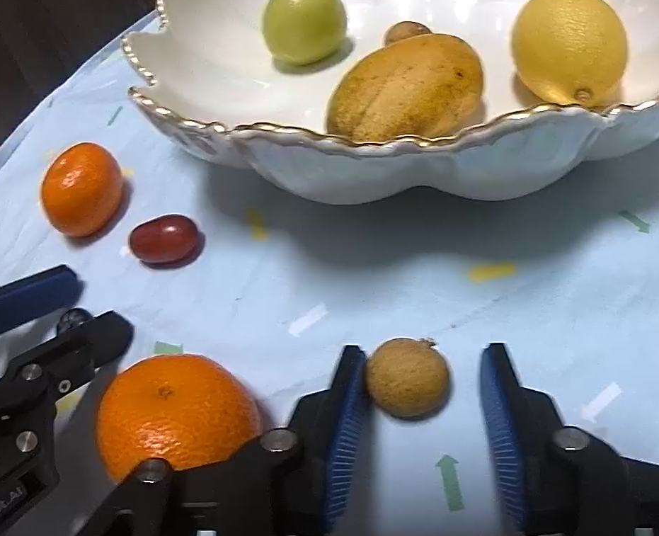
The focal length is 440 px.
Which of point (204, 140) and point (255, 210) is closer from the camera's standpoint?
point (204, 140)

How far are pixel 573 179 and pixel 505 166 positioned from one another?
0.068m

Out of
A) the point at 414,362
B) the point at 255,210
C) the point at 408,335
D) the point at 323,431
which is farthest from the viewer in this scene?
the point at 255,210

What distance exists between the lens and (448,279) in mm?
137

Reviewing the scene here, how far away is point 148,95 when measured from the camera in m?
0.140

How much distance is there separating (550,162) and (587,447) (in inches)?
2.76

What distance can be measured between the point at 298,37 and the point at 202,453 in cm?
19.4

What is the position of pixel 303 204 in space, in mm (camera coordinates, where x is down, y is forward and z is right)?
(-25, 172, -11)

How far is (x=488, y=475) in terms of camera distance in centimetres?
10.3

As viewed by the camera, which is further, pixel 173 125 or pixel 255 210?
pixel 255 210

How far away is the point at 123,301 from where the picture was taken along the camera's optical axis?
168 mm

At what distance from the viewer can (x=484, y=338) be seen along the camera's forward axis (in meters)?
0.124

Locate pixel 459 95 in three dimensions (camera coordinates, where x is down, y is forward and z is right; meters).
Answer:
(-0.064, 0.149, 0.047)

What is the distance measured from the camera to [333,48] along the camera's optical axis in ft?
0.705

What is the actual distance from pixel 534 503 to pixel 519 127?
75 mm

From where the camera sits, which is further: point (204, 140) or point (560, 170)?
point (204, 140)

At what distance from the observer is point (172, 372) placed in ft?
0.357

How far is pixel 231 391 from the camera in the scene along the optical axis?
0.109 meters

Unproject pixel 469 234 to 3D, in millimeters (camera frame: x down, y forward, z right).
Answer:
(-11, 143, 48)

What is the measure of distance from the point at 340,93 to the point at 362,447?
12.4 centimetres

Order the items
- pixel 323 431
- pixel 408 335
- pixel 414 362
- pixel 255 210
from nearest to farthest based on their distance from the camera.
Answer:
pixel 323 431, pixel 414 362, pixel 408 335, pixel 255 210

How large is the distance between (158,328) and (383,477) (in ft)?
0.317

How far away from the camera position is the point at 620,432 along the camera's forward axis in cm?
9.7
